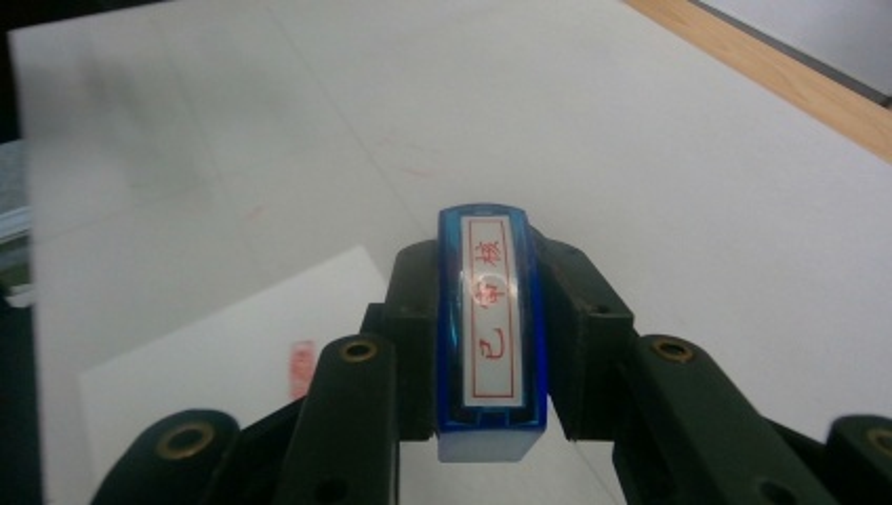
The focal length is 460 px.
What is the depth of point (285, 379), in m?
0.215
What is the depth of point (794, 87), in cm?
37.6
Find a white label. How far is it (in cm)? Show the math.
Location: (491, 314)
Opposite edges: (490, 217), (493, 404)
Apparent span = sqrt((493 - 490)**2 + (404 - 217)**2) = 187 px
Physical span ~ 3.7 cm
Distance from the camera = focal length * physical span / apparent span = 460 * 3.7 / 187 = 9.1 cm
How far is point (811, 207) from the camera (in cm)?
28.4
